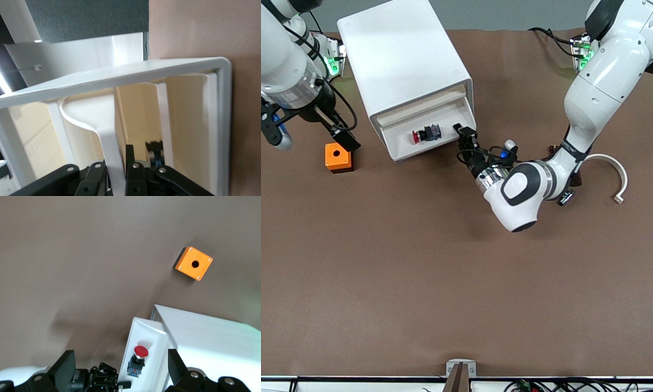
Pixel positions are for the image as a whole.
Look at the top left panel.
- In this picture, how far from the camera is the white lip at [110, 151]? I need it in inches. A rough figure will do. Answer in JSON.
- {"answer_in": 5}
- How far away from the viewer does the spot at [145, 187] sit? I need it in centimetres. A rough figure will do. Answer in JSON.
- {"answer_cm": 9}
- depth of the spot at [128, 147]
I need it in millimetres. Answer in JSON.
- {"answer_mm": 154}
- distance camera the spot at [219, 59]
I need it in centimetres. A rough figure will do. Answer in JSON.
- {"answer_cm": 18}
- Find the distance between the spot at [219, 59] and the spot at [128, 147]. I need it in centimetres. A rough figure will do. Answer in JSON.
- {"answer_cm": 15}
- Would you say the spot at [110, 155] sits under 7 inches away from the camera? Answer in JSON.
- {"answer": true}
